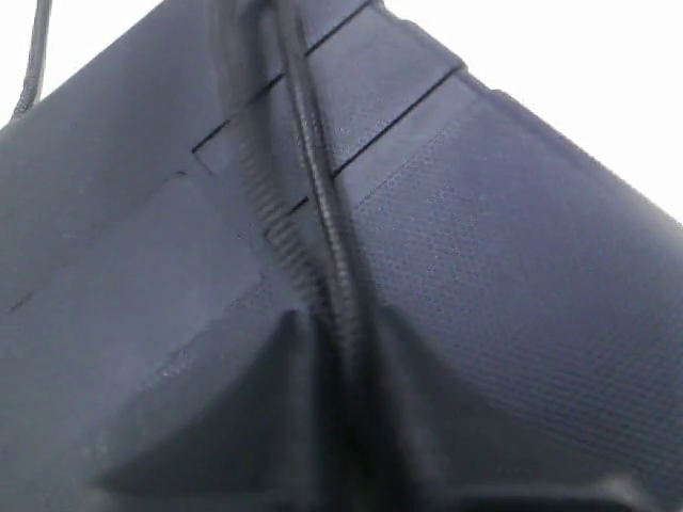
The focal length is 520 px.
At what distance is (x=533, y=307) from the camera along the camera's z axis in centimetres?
11.2

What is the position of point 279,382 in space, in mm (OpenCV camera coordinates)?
(-10, 24, 84)

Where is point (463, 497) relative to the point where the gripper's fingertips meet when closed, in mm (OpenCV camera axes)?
(10, -7, -70)

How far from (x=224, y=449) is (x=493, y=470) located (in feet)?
0.10

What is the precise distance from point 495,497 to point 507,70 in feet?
0.54

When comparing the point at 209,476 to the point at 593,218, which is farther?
the point at 593,218

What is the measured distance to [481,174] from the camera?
12.3cm

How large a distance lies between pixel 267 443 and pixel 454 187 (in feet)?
0.26

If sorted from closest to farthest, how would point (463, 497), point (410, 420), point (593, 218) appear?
point (463, 497)
point (410, 420)
point (593, 218)

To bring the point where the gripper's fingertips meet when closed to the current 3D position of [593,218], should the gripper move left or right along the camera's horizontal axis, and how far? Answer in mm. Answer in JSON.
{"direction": "right", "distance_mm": 53}

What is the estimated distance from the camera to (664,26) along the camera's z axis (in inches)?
7.01

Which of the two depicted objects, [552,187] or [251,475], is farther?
[552,187]

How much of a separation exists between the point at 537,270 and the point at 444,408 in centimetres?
5.2

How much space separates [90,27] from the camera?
25.1 centimetres

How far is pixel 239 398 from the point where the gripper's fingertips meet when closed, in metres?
0.04

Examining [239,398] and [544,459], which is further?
[239,398]

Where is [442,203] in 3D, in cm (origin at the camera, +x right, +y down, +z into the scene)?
(2.4, -0.7, 12.4)

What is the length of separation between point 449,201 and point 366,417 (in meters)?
0.05

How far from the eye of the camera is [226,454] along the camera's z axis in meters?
0.06

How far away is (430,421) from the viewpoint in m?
0.07

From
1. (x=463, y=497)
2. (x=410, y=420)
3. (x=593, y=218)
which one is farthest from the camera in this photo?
(x=593, y=218)

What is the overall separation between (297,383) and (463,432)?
2.9cm

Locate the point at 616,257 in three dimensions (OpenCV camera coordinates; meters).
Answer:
(0.059, 0.005, 0.112)

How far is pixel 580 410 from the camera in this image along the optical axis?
0.10 m

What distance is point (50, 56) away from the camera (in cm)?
25.2

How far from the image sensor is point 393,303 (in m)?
0.12
